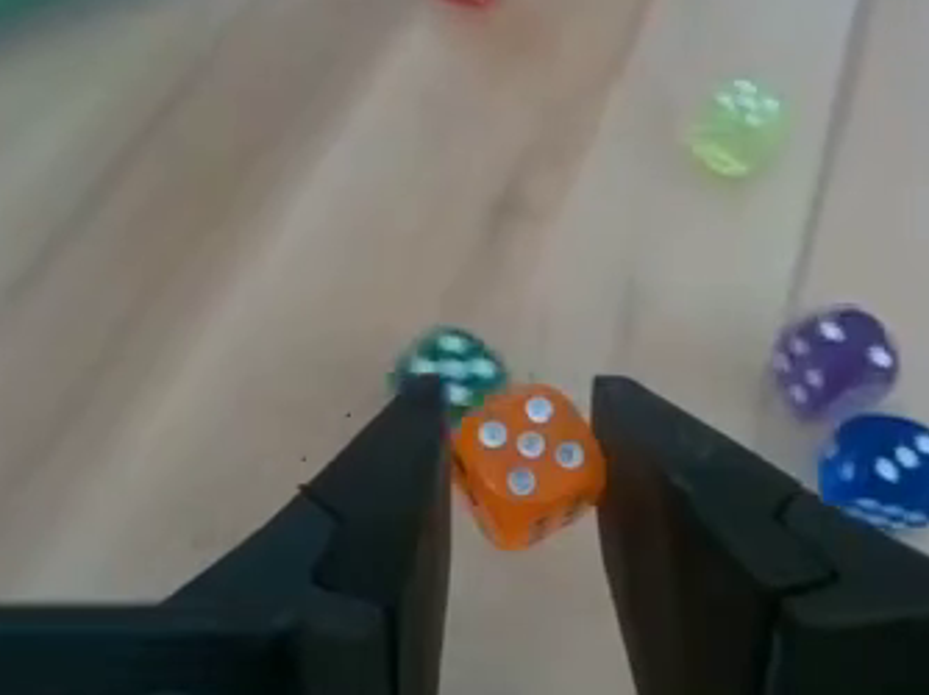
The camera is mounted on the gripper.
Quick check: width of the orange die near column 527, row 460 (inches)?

0.6 in

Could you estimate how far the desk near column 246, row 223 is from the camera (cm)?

15.9 cm

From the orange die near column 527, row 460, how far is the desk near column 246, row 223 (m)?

0.081 m

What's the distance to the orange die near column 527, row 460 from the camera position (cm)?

9.7 cm

